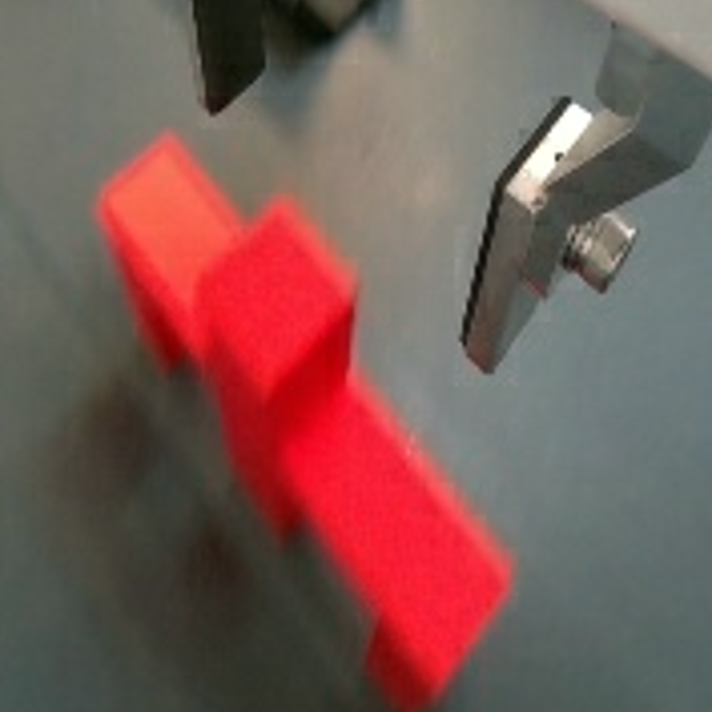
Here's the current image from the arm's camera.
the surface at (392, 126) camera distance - 31.6 centimetres
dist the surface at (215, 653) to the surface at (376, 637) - 5.0 centimetres
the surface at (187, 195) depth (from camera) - 21.0 centimetres
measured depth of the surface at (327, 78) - 32.5 centimetres
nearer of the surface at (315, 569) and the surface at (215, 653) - The surface at (215, 653)
